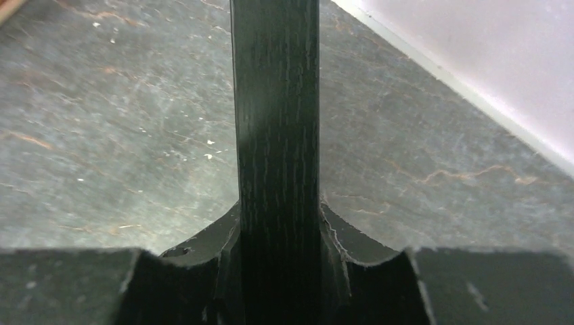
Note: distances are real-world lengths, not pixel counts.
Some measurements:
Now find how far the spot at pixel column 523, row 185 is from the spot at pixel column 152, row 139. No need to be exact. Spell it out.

Twenty-five inches.

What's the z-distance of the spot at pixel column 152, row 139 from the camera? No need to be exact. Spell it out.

Twenty inches.

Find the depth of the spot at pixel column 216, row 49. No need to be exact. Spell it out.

Twenty-one inches.

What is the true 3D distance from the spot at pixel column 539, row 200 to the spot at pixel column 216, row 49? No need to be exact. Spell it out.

Twenty-four inches.

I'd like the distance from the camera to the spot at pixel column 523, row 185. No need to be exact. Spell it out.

Twenty inches.

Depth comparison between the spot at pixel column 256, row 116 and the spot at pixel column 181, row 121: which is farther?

The spot at pixel column 181, row 121.

